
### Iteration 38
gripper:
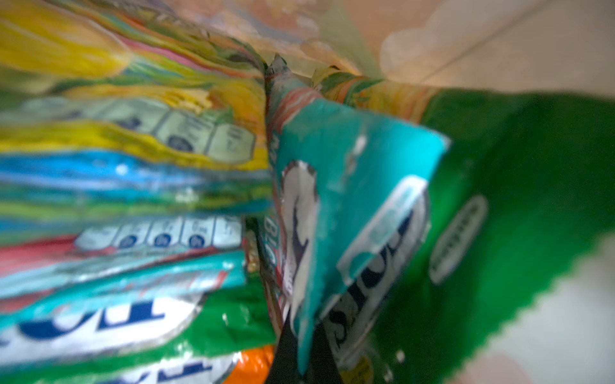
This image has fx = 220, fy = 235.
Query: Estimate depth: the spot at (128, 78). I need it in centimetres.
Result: The picture puts the spot at (128, 78) at a depth of 6.5 cm.
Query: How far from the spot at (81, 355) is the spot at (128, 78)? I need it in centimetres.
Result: The distance separating the spot at (128, 78) and the spot at (81, 355) is roughly 7.7 cm.
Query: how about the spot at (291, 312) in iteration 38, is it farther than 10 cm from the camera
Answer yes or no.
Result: No.

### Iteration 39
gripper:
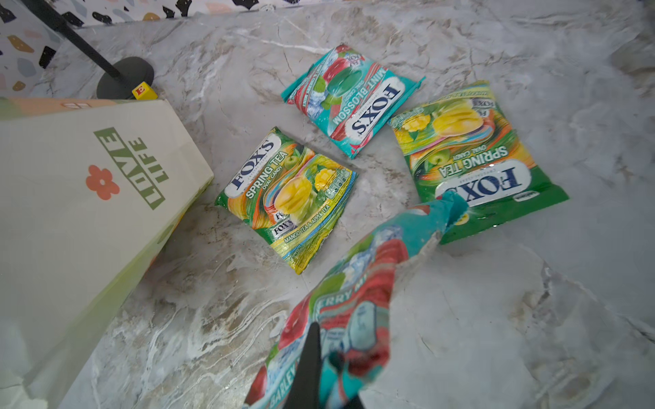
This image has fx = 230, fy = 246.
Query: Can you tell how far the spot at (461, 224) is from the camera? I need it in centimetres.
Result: The spot at (461, 224) is at a depth of 24.3 cm.
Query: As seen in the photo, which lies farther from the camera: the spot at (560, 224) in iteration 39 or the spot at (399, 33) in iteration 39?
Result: Of the spot at (560, 224) in iteration 39 and the spot at (399, 33) in iteration 39, the one sitting further away is the spot at (399, 33) in iteration 39.
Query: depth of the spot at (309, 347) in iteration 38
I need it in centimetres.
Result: Measured from the camera, the spot at (309, 347) in iteration 38 is 6.7 cm away.

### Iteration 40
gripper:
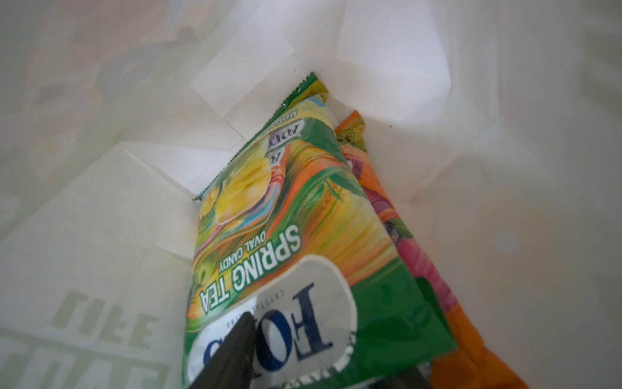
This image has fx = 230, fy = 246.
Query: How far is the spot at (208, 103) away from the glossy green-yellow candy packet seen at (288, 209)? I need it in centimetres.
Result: Taking depth into account, the spot at (208, 103) and the glossy green-yellow candy packet seen at (288, 209) are 9.2 cm apart.
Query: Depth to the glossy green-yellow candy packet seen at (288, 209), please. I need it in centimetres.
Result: The distance between the camera and the glossy green-yellow candy packet seen at (288, 209) comes out to 10.0 cm.
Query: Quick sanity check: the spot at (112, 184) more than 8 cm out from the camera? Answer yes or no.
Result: Yes.
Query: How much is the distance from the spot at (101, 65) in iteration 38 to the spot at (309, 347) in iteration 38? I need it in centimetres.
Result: Going straight from the spot at (101, 65) in iteration 38 to the spot at (309, 347) in iteration 38 covers 10.2 cm.
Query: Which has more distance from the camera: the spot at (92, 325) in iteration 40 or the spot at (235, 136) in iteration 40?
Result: Out of the spot at (235, 136) in iteration 40 and the spot at (92, 325) in iteration 40, the one further from the camera is the spot at (235, 136) in iteration 40.
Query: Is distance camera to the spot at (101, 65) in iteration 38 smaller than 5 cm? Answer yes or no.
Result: No.
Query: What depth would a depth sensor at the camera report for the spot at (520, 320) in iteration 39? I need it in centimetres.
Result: Looking through the camera, the spot at (520, 320) in iteration 39 is about 22.1 cm away.
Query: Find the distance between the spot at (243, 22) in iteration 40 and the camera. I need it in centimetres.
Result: The depth of the spot at (243, 22) in iteration 40 is 11.7 cm.
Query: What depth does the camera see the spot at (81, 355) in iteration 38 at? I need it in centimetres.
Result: Measured from the camera, the spot at (81, 355) in iteration 38 is 6.1 cm away.
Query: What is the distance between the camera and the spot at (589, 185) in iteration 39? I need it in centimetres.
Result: In camera coordinates, the spot at (589, 185) in iteration 39 has a depth of 24.6 cm.
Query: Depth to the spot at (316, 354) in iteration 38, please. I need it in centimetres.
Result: The z-distance from the camera to the spot at (316, 354) in iteration 38 is 6.5 cm.
